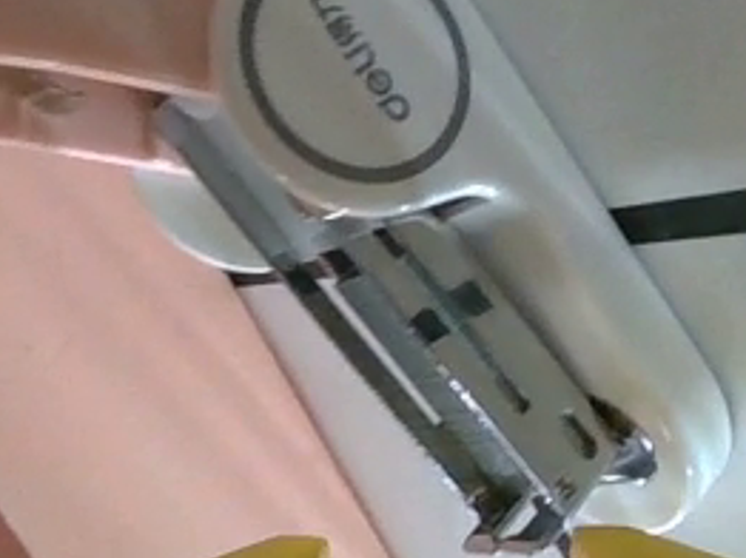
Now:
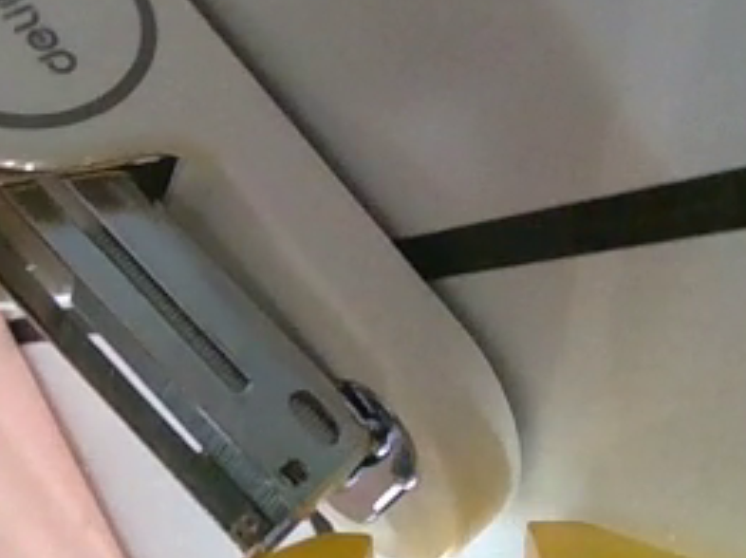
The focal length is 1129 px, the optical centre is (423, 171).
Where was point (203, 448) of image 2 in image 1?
[443, 421]
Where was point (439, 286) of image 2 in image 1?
[634, 250]
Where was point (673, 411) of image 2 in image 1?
out of view
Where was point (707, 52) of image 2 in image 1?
out of view
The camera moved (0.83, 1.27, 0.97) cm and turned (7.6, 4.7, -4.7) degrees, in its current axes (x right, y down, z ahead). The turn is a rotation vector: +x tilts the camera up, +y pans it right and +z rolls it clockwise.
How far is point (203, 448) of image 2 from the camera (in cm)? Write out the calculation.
Match in image 1: (443, 421)
Lens distortion: small
Corrected for the turn = (443, 421) rotated by (-7.6, -4.7, 4.7) degrees = (321, 582)
Disparity in y = 582 − 448 = 134 px
Pixels from centre = 582 − 171 = 411 px
Depth = (focal length × move down − pixels from centre × move ahead) ÷ disparity = (1129 × 1.27 − 411 × 0.97) ÷ 134 = (1433.83 − 398.67) ÷ 134 = 1035.16 ÷ 134 = 7.7 cm
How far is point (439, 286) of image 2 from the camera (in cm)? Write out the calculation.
Match in image 1: (634, 250)
Lens distortion: small
Corrected for the turn = (634, 250) rotated by (-7.6, -4.7, 4.7) degrees = (529, 414)
Disparity in y = 414 − 286 = 128 px
Pixels from centre = 414 − 171 = 243 px
Depth = (focal length × move down − pixels from centre × move ahead) ÷ disparity = (1129 × 1.27 − 243 × 0.97) ÷ 128 = (1433.83 − 235.71) ÷ 128 = 1198.12 ÷ 128 = 9.4 cm
